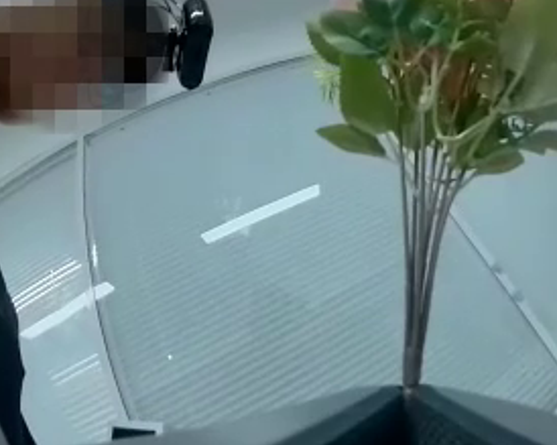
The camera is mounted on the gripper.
(1) So how far is the spot at pixel (484, 344) from the spot at pixel (216, 378)? I need it in centimetres.
Solution: The Euclidean distance from the spot at pixel (484, 344) to the spot at pixel (216, 378) measures 72.5 cm.
(2) Figure out whether the spot at pixel (220, 269) or the spot at pixel (240, 51) is nearer the camera.
Solution: Of the spot at pixel (240, 51) and the spot at pixel (220, 269), the one in front from the camera's view is the spot at pixel (220, 269).
(3) is the camera less than 30 cm away from the spot at pixel (484, 344)
Reply YES or NO.
Solution: NO
